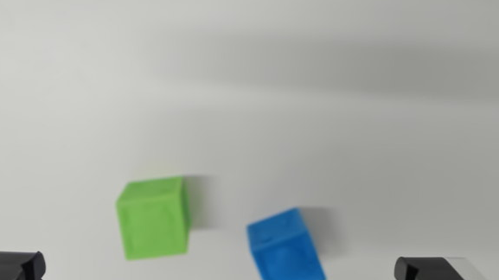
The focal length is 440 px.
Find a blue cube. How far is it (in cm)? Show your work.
Location: (280, 242)
Edge pixels: (256, 264), (312, 243)
Size in the image = √((312 - 256)² + (264 - 243)²) = 60 px
Actual size ≈ 5.2 cm
Depth = focal length × actual size / size in the image = 440 × 5.2 / 60 = 38.1 cm
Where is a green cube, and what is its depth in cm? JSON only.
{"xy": [151, 207], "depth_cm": 36.7}
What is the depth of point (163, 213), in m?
0.369
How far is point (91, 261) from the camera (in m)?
0.435
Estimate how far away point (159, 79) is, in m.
0.394
